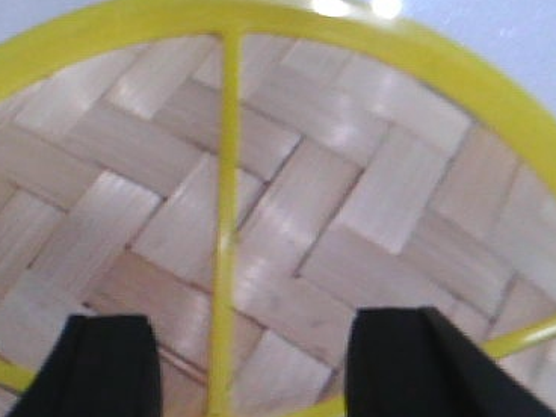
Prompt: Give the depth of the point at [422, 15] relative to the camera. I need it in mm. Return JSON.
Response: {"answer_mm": 327}

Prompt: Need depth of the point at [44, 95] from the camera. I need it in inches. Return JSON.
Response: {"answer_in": 6.9}

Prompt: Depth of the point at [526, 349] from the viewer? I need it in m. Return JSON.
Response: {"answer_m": 0.196}

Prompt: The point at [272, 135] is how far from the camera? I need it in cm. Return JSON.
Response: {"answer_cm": 19.4}

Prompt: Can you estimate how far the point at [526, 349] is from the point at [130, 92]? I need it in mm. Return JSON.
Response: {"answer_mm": 119}

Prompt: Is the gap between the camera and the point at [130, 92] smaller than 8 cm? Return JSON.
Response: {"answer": false}

